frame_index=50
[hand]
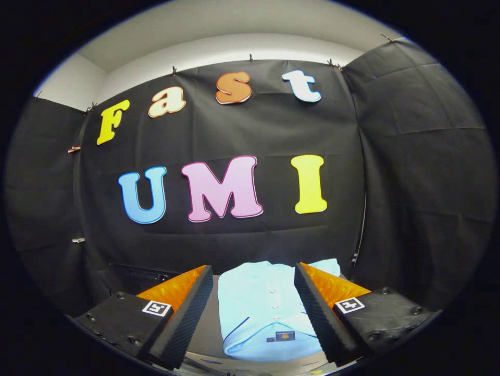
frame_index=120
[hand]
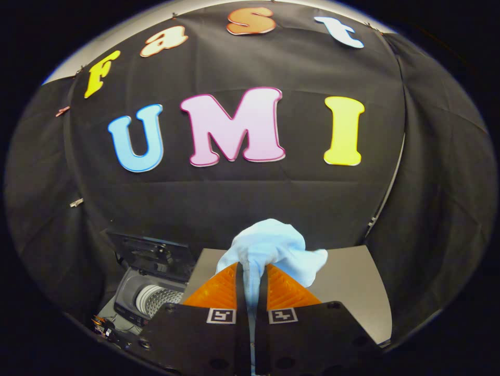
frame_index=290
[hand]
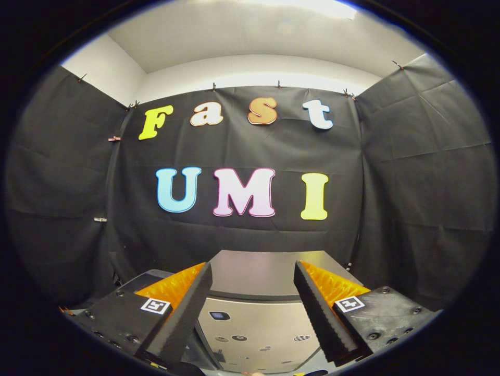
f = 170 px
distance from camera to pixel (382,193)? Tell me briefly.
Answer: Roughly 78.3 centimetres.
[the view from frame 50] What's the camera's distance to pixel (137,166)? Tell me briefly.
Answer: Roughly 77.1 centimetres.
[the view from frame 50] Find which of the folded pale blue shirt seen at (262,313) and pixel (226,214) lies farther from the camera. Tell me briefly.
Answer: Pixel (226,214), it's more distant.
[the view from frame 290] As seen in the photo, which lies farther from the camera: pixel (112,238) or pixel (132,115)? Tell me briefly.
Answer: That would be pixel (132,115).
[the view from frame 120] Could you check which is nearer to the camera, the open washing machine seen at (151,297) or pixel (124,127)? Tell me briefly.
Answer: The open washing machine seen at (151,297), it seems.
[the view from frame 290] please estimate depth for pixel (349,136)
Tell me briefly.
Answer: 97.3 centimetres.
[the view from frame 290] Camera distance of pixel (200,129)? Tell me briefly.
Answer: About 106.3 centimetres from the camera.
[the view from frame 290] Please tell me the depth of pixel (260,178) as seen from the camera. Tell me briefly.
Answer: Roughly 97.9 centimetres.
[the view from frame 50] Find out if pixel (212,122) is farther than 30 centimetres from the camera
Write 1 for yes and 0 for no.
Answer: 1
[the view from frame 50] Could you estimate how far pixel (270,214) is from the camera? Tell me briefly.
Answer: Estimated at 76.1 centimetres.
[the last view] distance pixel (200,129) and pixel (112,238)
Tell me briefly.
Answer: 114.2 centimetres or so.
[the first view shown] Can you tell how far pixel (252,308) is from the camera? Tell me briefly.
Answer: 25.0 centimetres.
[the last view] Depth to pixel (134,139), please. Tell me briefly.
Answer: The depth is 110.3 centimetres.
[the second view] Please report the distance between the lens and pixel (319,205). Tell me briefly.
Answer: Pixel (319,205) sits about 67.6 centimetres away.
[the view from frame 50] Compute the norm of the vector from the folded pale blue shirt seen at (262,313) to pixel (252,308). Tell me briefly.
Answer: I get 2.9 centimetres.
